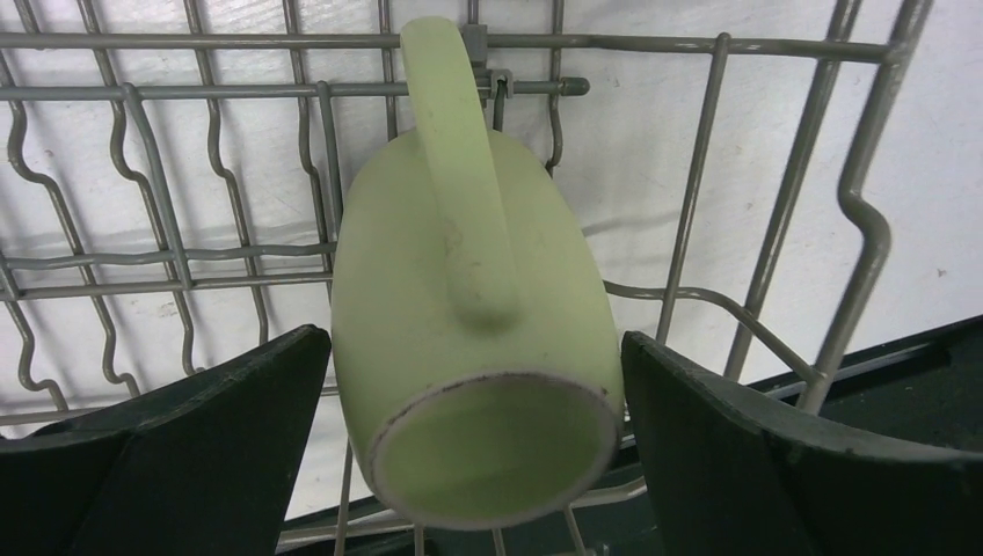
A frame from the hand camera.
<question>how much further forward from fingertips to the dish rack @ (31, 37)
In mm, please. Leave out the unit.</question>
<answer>68</answer>
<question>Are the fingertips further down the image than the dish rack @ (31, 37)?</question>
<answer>yes</answer>
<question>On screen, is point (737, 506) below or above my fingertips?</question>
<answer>below</answer>
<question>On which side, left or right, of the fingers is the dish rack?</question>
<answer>left</answer>
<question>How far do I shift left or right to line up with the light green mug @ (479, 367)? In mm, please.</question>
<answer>right: 4</answer>
